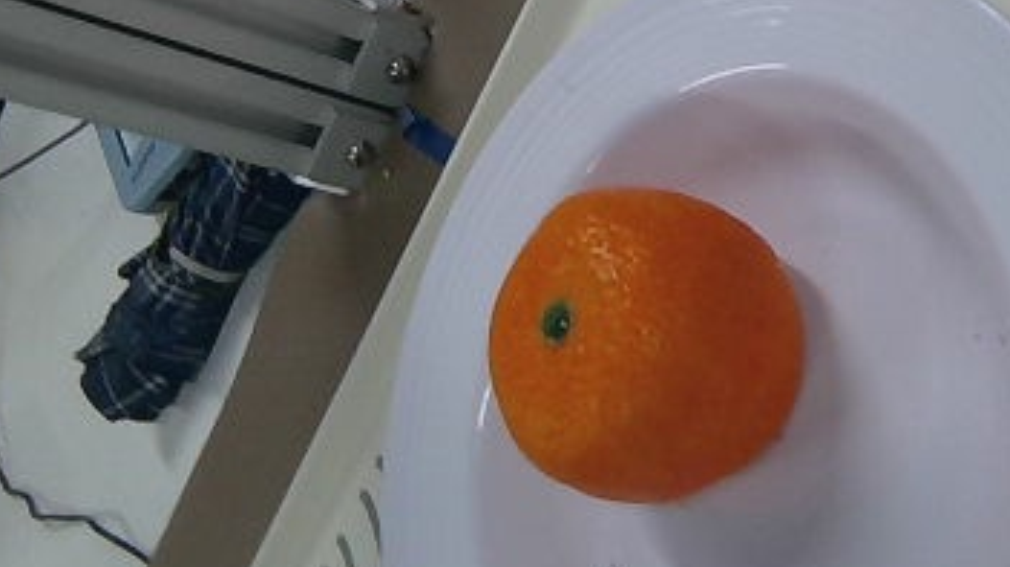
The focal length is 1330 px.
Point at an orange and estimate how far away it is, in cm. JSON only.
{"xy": [648, 326], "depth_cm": 27.6}
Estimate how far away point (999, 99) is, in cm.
26.1
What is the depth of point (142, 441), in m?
0.756
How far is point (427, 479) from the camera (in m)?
0.354
